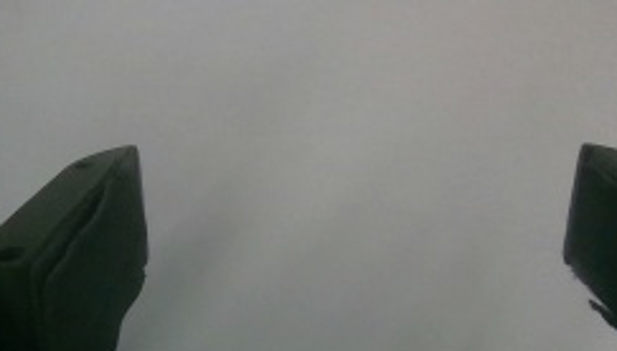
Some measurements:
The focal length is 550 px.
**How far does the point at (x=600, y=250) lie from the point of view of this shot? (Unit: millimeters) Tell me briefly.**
Along the camera's viewing axis, the point at (x=600, y=250) is 89 mm out.

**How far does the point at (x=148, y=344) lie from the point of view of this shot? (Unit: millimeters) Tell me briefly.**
Along the camera's viewing axis, the point at (x=148, y=344) is 145 mm out.

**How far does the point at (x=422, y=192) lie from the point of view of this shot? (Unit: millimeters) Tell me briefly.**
Along the camera's viewing axis, the point at (x=422, y=192) is 178 mm out.

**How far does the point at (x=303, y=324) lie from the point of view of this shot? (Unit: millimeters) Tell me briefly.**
Along the camera's viewing axis, the point at (x=303, y=324) is 158 mm out.

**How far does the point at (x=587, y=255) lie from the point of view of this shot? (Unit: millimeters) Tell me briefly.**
Along the camera's viewing axis, the point at (x=587, y=255) is 92 mm out.

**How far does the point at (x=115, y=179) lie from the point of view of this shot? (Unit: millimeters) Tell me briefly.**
Along the camera's viewing axis, the point at (x=115, y=179) is 85 mm out.

